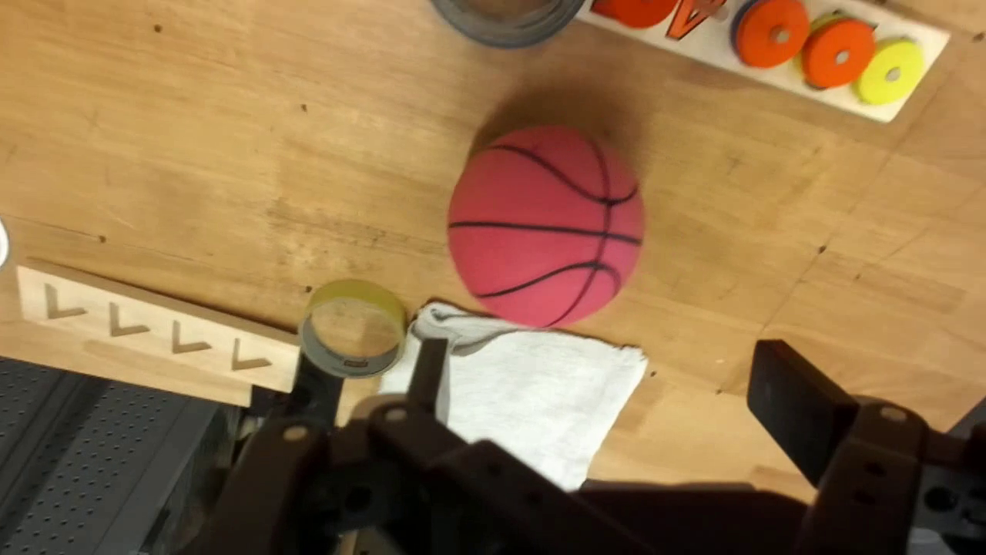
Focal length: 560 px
> Someone told to hand over the left one of the basketball and the yellow tape roll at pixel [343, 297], as seen in this photo, gives the basketball. Was that wrong? Answer in JSON.
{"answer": "yes"}
> Sweeping your gaze down the frame from its upper edge, which would you notice first, the yellow tape roll or the basketball? Answer in JSON.
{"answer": "the basketball"}
> Which side edge of the image does the yellow tape roll fail to be nearer to than the basketball, right or left? Answer in JSON.
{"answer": "right"}
> Would the camera flash's light be weaker by the time it reached the basketball than at the yellow tape roll? Answer in JSON.
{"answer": "no"}
> Consider two claims. First: the yellow tape roll is farther from the lens than the basketball. Second: the basketball is farther from the lens than the yellow tape roll. Which one is correct, the first claim or the second claim? Answer in JSON.
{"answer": "the first claim"}
